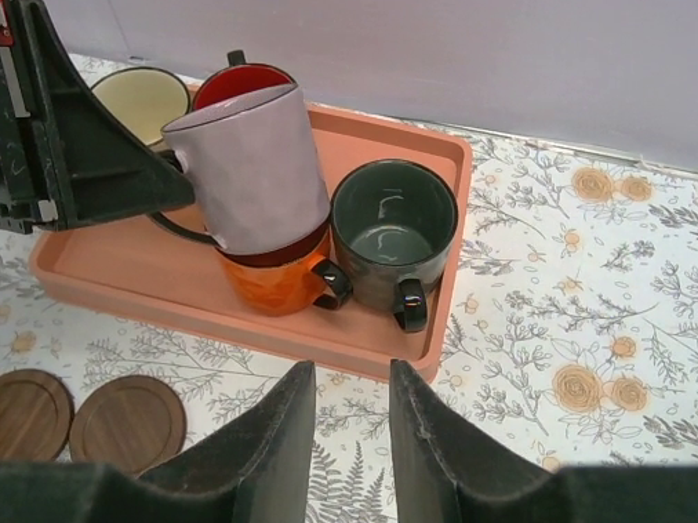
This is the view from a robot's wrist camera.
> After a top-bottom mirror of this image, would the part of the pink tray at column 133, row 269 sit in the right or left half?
Left
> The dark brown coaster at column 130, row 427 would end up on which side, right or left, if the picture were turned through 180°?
Right
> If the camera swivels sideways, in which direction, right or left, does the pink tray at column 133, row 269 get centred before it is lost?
Left
